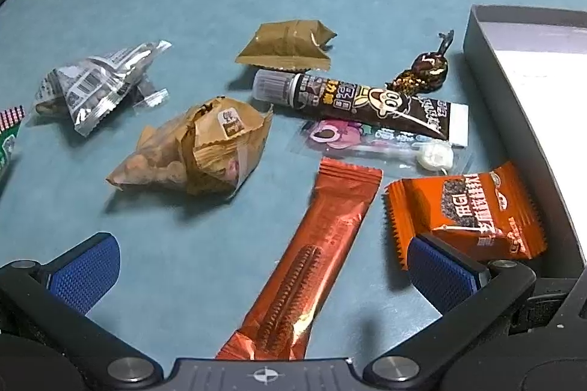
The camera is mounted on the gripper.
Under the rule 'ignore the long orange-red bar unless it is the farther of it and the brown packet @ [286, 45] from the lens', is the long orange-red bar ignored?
yes
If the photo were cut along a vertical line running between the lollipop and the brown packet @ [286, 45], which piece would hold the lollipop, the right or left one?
right
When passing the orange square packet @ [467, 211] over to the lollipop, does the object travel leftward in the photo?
yes
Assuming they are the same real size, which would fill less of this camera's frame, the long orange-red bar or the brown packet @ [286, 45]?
the brown packet
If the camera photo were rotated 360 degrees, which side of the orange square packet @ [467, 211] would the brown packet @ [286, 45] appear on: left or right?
left
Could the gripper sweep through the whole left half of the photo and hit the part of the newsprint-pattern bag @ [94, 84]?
yes
